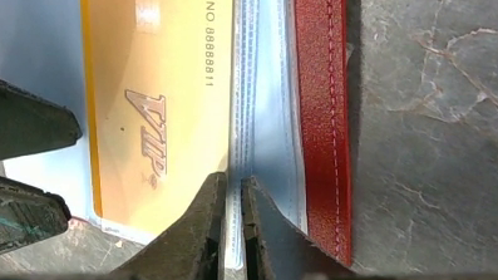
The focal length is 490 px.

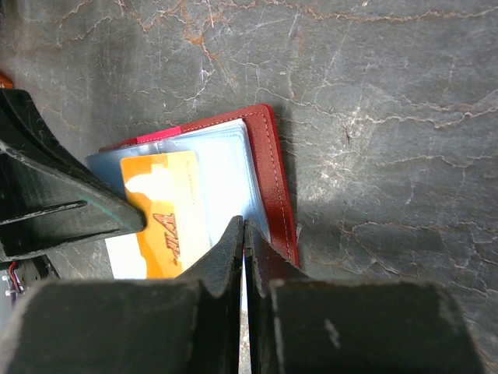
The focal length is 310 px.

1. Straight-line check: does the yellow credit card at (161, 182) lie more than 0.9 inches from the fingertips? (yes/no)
Yes.
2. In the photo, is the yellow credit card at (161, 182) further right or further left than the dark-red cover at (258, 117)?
left
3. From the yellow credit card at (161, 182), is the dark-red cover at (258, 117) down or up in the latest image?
up
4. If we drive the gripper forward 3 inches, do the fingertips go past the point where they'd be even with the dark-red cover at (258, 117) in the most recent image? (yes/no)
Yes.
